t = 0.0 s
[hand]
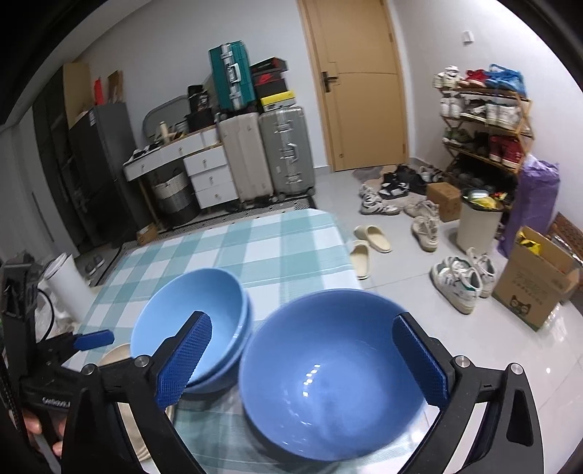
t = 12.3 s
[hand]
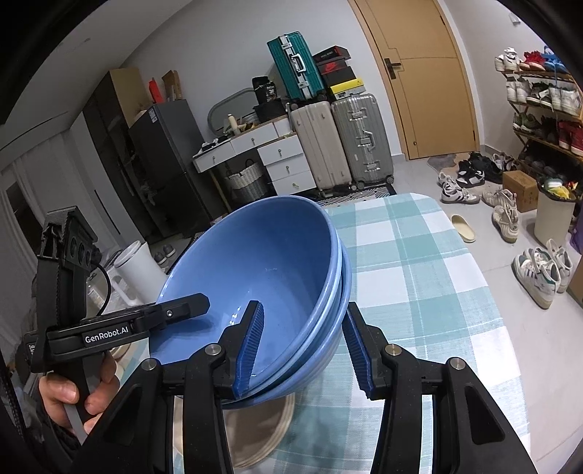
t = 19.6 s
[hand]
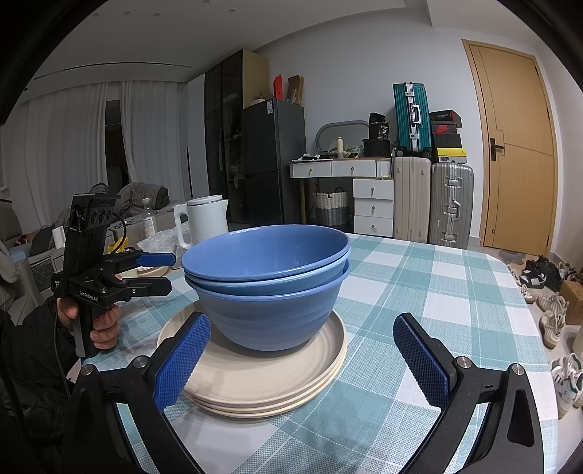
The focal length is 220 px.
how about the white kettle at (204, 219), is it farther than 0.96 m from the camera no
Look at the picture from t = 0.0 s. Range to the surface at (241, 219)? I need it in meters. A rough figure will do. approx. 1.7 m
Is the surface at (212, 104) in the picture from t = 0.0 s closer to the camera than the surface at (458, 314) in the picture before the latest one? no
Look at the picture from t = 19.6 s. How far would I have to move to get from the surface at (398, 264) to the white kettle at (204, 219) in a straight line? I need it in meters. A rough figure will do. approx. 0.6 m
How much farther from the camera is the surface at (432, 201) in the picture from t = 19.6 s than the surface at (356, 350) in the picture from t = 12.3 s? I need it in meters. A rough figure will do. 1.4 m
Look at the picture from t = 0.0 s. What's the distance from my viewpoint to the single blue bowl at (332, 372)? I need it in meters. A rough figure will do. approx. 0.2 m
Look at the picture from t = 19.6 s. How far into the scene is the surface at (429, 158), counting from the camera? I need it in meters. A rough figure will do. approx. 1.4 m
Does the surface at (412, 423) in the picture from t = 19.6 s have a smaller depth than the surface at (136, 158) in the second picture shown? yes
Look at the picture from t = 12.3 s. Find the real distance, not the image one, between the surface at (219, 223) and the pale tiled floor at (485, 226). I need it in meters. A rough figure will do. approx. 1.3 m
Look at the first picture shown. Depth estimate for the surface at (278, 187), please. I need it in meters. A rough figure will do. approx. 1.8 m
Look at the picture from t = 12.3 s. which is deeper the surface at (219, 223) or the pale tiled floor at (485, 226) the pale tiled floor at (485, 226)
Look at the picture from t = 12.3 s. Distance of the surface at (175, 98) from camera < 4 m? yes
